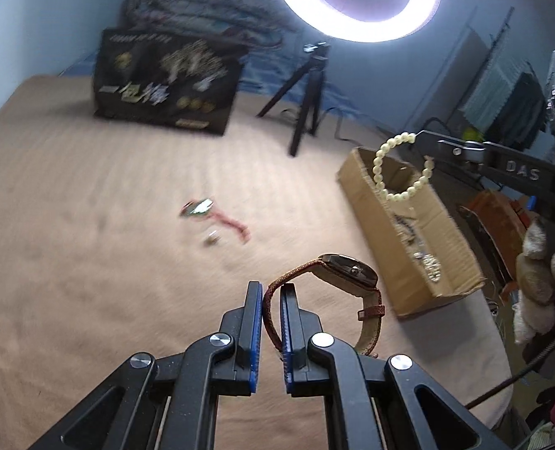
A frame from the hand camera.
viewer distance to the point at (x=305, y=97) (centimeters) = 39.2
direct distance the point at (x=335, y=66)–the point at (x=93, y=40) (centimeters) = 150.3
the point at (x=432, y=184) vs the point at (x=251, y=370) nearer camera = point at (x=251, y=370)
further back: the point at (x=410, y=369) or the point at (x=335, y=66) = point at (x=335, y=66)
closer to camera (the point at (x=93, y=40) vs the point at (x=192, y=297)) = point at (x=192, y=297)
